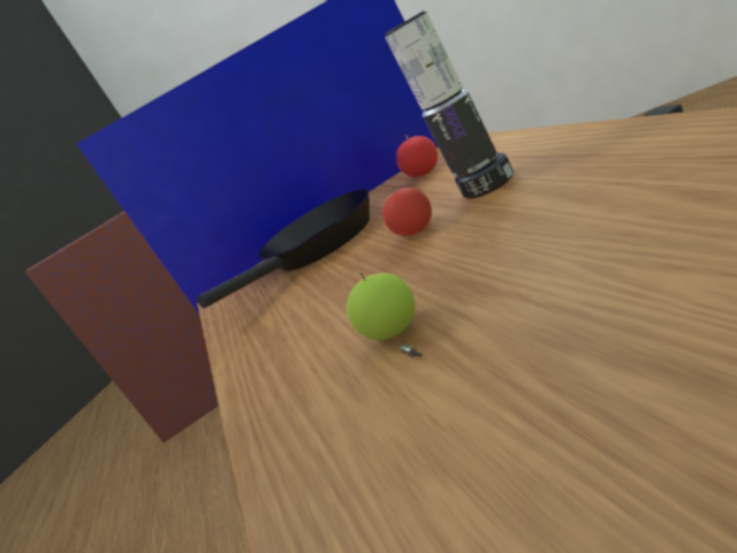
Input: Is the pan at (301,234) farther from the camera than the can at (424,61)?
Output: yes
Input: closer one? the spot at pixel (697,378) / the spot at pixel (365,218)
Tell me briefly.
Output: the spot at pixel (697,378)
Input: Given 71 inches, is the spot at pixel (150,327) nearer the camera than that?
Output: no
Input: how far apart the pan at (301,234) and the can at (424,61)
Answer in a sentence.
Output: I get 19.6 inches.
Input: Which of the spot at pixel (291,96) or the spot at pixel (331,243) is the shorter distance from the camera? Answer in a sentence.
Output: The spot at pixel (331,243) is nearer.
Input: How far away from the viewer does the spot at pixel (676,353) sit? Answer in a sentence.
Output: I'd estimate 15.7 inches.
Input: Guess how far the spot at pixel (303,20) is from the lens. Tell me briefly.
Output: Looks like 48.4 inches.
